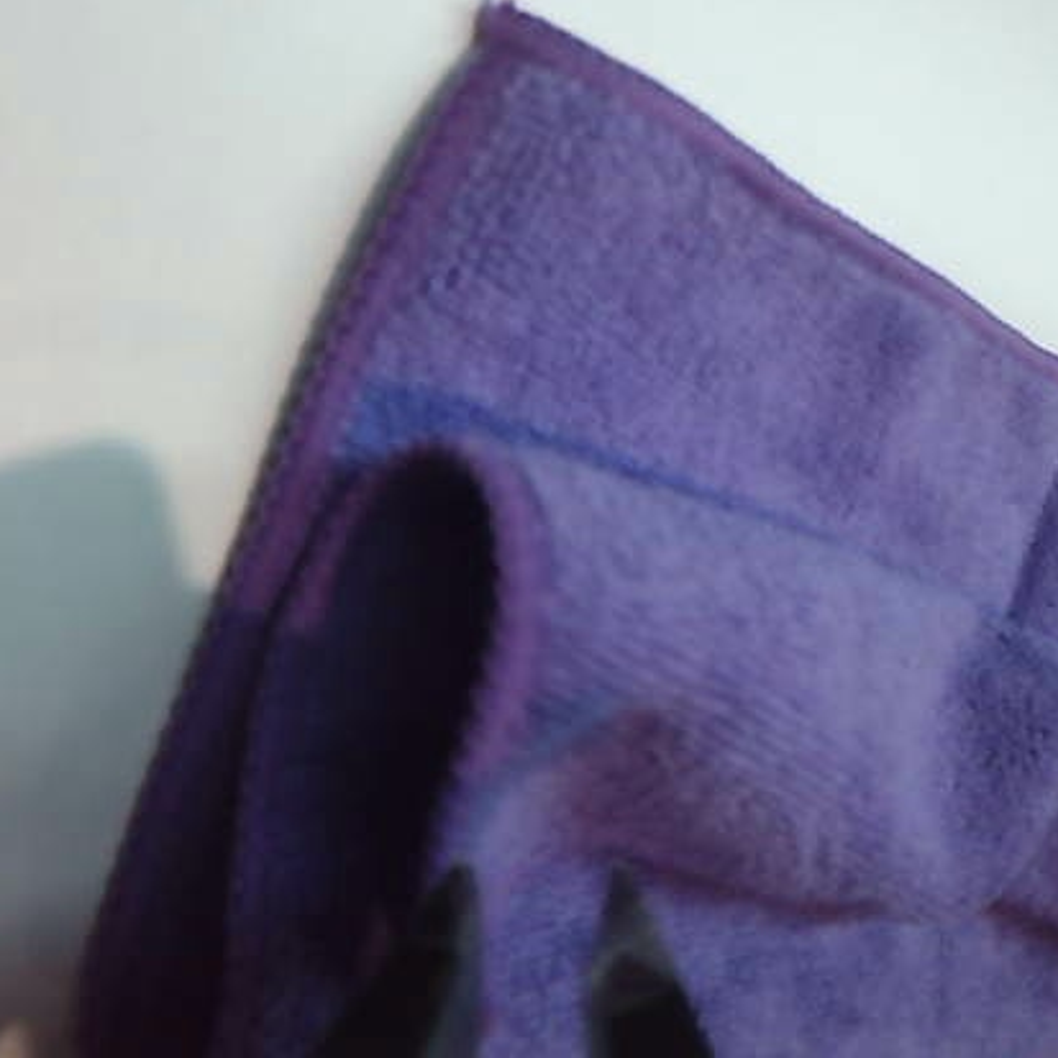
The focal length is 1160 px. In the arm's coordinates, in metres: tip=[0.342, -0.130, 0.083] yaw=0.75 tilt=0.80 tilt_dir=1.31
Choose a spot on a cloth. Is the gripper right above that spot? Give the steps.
Cloth: pixel (787, 675)
Spot straight below the gripper: (281, 735)
Offset right in the image ≈ 0.065 m
Offset up in the image ≈ -0.001 m
Image right, in the arm's axes = (cos(yaw), sin(yaw)) = (cos(0.75), sin(0.75)) = (0.732, 0.682)
Image up, in the arm's axes = (-sin(yaw), cos(yaw)) = (-0.682, 0.732)
Move = offset right × image right + offset up × image up = 0.065 × (0.732, 0.682) + (-0.001) × (-0.682, 0.732) = (0.048, 0.044) m
Target = tip + move = (0.342, -0.130) + (0.048, 0.044) = (0.390, -0.086) m
Length of the move = √(0.048² + 0.044²) = 0.065 m
Lined up (within 0.02 m)? 0.065 ≥ 0.02, so no
